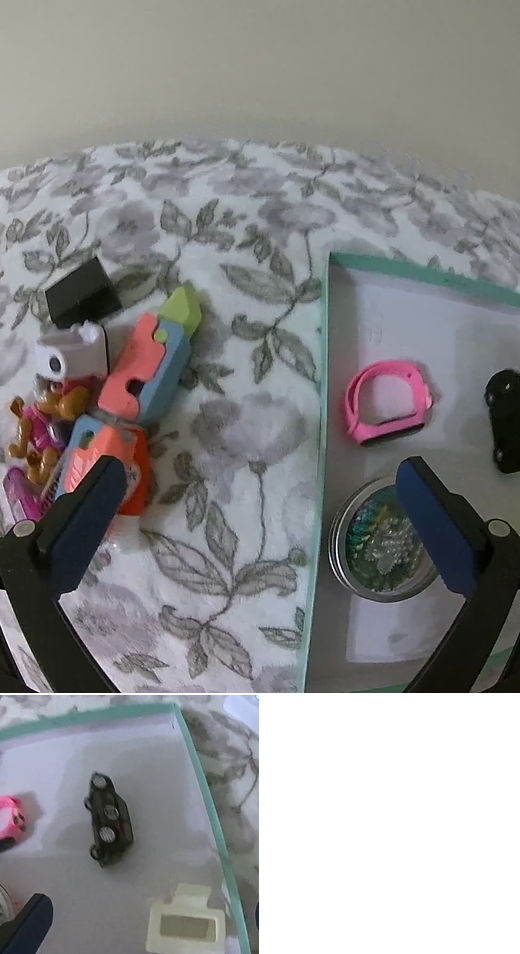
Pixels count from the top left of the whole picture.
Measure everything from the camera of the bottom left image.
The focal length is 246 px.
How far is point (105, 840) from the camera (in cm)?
16.1
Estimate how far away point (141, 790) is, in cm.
21.7
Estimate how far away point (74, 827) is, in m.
0.200
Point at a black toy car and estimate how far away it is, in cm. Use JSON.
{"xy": [107, 820], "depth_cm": 17.0}
